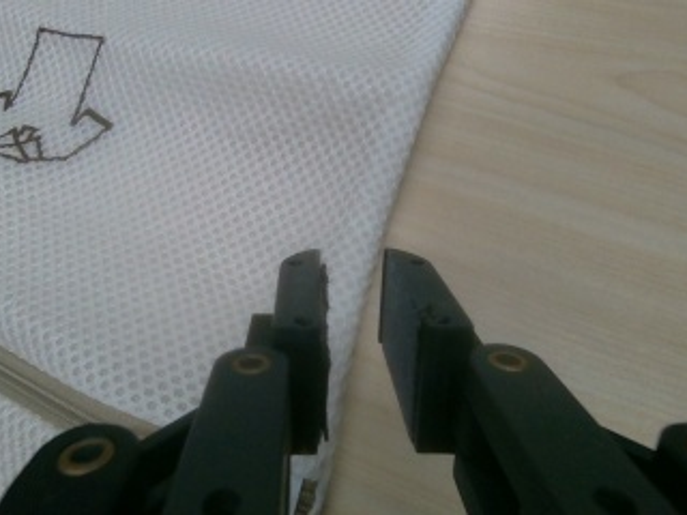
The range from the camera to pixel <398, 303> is 88 mm.
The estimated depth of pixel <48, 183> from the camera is 177 mm.
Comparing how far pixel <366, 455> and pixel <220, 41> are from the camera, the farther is pixel <220, 41>.
